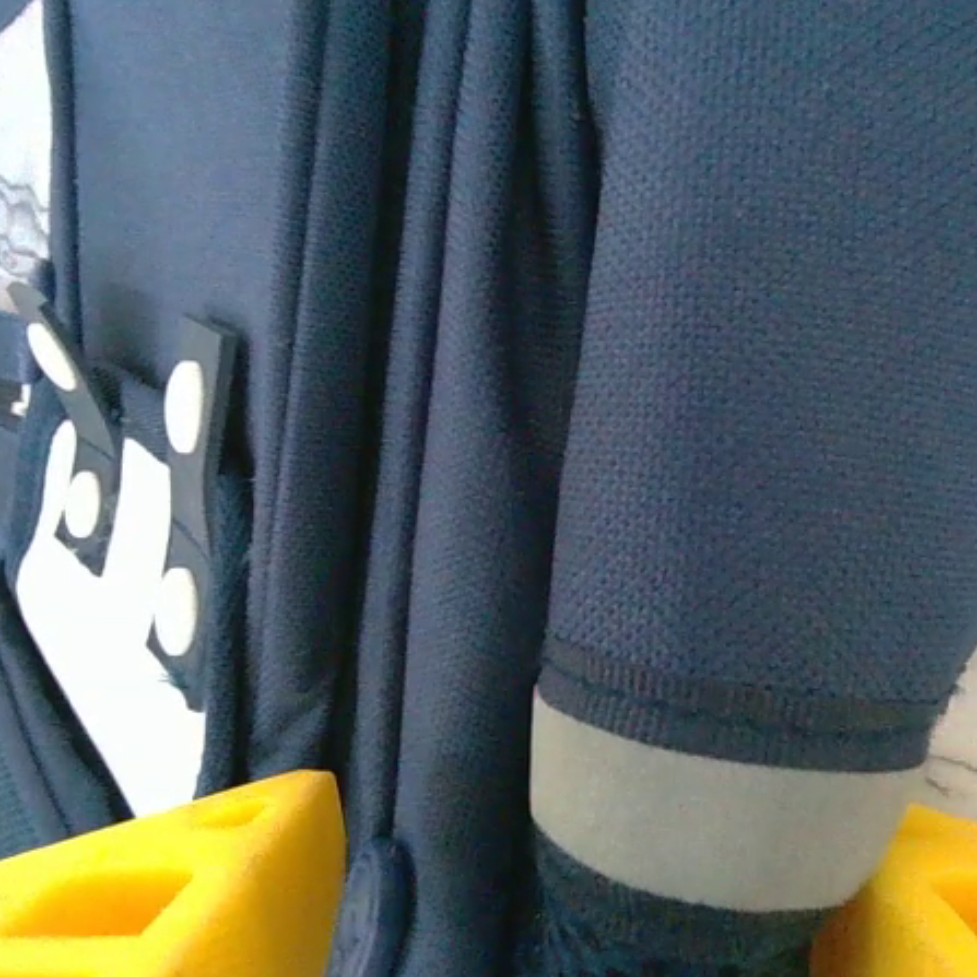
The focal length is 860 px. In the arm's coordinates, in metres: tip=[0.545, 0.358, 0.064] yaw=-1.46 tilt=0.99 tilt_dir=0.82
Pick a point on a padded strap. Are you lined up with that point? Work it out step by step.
Padded strap: at (801, 392)
Going straight down, the gripper lands at: (564, 819)
Gap right in the image: about 0.041 m
Gap up in the image: about 0.034 m
Image right, in the arm's axes = (cos(yaw), sin(yaw)) = (cos(-1.46), sin(-1.46)) = (0.111, -0.994)
Image up, in the arm's axes = (-sin(yaw), cos(yaw)) = (0.994, 0.111)
Move = gap right * image right + gap up * image up = 0.041 * (0.111, -0.994) + 0.034 * (0.994, 0.111) = (0.038, -0.037) m
New position = tip + move = (0.545, 0.358) + (0.038, -0.037) = (0.583, 0.321) m
Distance to move = sqrt(0.038^2 + (-0.037)^2) = 0.053 m
Lined up (within 0.02 m)? 0.053 >= 0.02, so no
